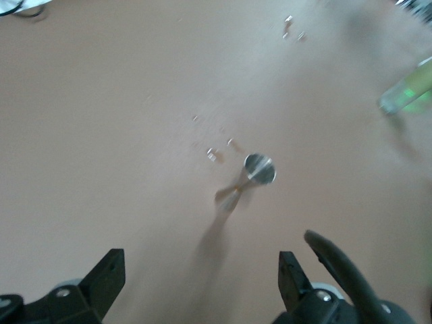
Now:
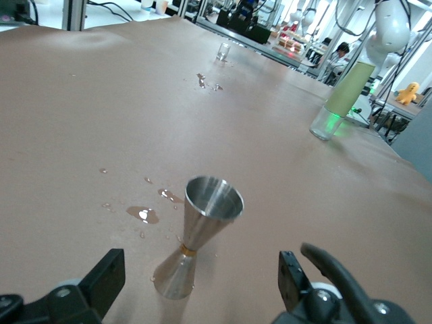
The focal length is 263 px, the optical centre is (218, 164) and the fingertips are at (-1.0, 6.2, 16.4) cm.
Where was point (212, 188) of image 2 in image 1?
[260, 163]
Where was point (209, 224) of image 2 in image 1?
[250, 183]
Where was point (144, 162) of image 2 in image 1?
[222, 114]
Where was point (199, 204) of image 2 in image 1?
[250, 169]
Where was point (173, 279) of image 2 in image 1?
[224, 201]
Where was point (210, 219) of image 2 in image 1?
[251, 181]
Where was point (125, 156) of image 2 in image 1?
[210, 108]
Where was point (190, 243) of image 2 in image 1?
[240, 186]
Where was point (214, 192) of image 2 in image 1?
[260, 165]
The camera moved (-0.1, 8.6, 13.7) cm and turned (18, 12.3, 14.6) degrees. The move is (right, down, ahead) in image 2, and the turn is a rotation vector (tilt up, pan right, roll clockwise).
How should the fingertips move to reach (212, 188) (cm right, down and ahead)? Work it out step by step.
In image 1: (260, 163)
Lens distortion: small
Corrected for the turn = (260, 163) rotated by (-18, -12.3, -14.6) degrees = (213, 243)
Disparity in y = 243 - 188 = 55 px
Pixels from centre = 243 - 164 = 79 px
Depth = (focal length * move down - pixels from centre * move ahead) / disparity = (263 * 8.6 - 79 * 13.7) / 55 = (2261.8 - 1082.3) / 55 = 1179.5 / 55 = 21.4 cm
Right of the camera = (x - centre x) * depth / focal length = (212 - 218) * 21.4 / 263 = -0.5 cm
Down from the camera = (y - centre y) * depth / focal length = (188 - 164) * 21.4 / 263 = 2.0 cm
From the fingertips = (right, down, depth) - fingertips = (-0.5, 2.0, 21.4) - (-1.0, 6.2, 16.4) = (0.5, -4.2, 5.0) cm
Is that point where the fingertips would close? no
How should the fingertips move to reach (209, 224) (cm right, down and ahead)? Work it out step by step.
In image 1: (250, 183)
Lens distortion: small
Corrected for the turn = (250, 183) rotated by (-18, -12.3, -14.6) degrees = (209, 268)
Disparity in y = 268 - 224 = 44 px
Pixels from centre = 268 - 164 = 104 px
Depth = (focal length * move down - pixels from centre * move ahead) / disparity = (263 * 8.6 - 104 * 13.7) / 44 = (2261.8 - 1424.8) / 44 = 837 / 44 = 19.0 cm
Right of the camera = (x - centre x) * depth / focal length = (209 - 218) * 19.0 / 263 = -0.7 cm
Down from the camera = (y - centre y) * depth / focal length = (224 - 164) * 19.0 / 263 = 4.3 cm
From the fingertips = (right, down, depth) - fingertips = (-0.7, 4.3, 19.0) - (-1.0, 6.2, 16.4) = (0.3, -1.9, 2.6) cm
Is that point where the fingertips would close? no
